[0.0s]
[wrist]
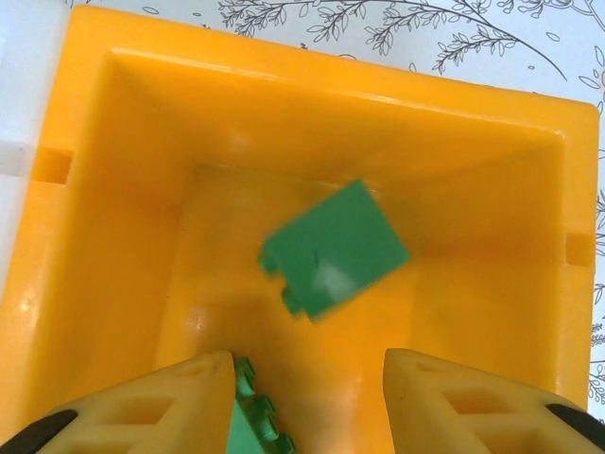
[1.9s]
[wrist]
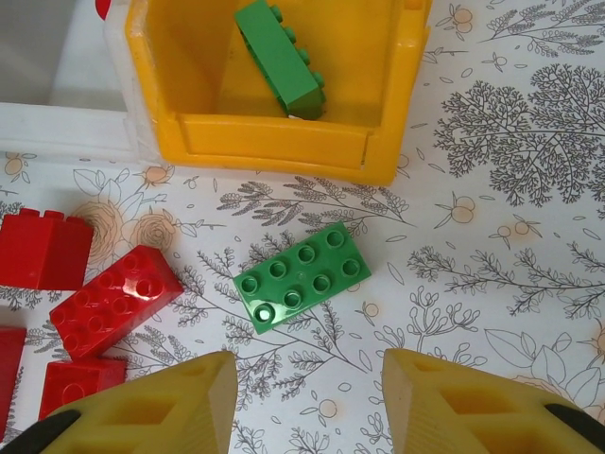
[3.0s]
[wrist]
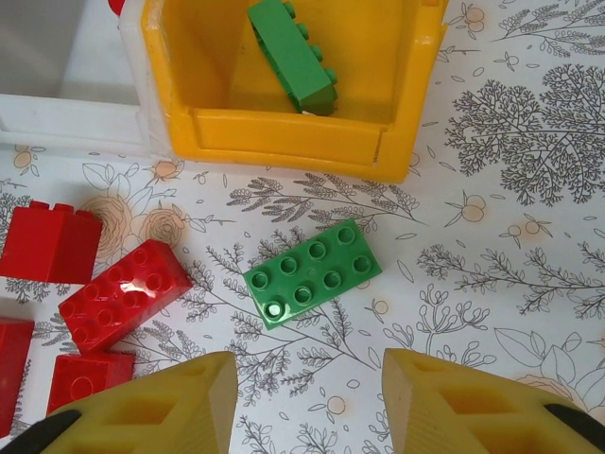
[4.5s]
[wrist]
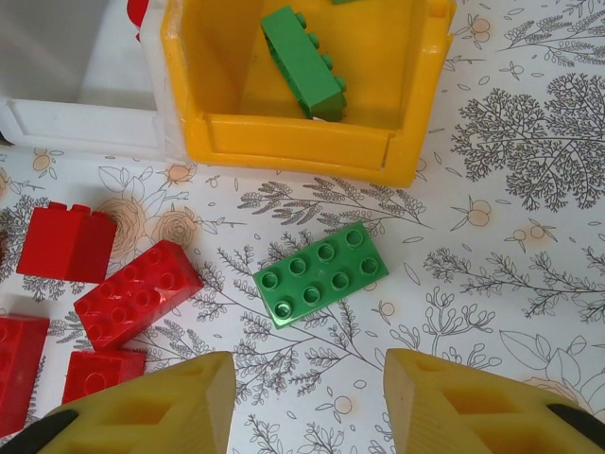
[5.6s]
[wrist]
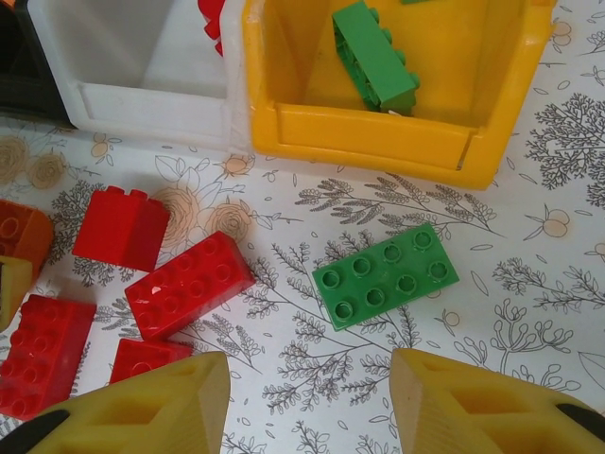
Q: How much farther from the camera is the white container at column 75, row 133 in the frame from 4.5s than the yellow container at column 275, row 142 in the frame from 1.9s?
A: 0.03 m.
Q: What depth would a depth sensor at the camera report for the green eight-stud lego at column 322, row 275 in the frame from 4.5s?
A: 0.19 m.
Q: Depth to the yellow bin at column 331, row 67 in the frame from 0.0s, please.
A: 0.08 m.
